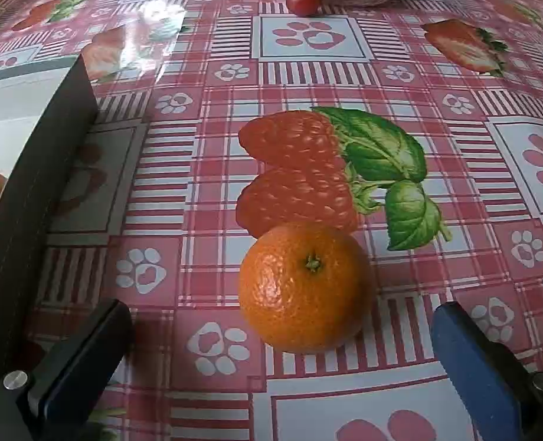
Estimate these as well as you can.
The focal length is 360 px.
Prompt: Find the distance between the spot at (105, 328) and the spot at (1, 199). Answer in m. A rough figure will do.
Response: About 0.06 m, straight-line.

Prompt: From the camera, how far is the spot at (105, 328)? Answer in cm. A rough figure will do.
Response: 9 cm from the camera.

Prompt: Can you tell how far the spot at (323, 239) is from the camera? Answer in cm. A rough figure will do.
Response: About 10 cm from the camera.

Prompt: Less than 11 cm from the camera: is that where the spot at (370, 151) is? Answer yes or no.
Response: no

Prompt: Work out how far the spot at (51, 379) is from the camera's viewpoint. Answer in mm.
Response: I'd say 65 mm.

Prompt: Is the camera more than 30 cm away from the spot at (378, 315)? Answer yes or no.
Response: no

